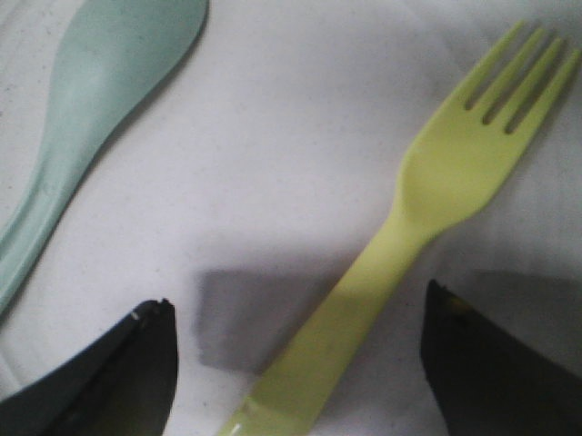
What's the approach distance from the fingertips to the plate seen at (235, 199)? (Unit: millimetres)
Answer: 30 mm
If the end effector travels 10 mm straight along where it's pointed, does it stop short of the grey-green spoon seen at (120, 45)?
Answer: yep
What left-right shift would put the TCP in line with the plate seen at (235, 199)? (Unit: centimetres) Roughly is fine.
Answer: 2 cm to the left
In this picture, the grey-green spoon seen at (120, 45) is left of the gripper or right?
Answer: left
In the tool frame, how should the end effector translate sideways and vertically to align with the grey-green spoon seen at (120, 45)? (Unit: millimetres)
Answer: 50 mm to the left, 69 mm up
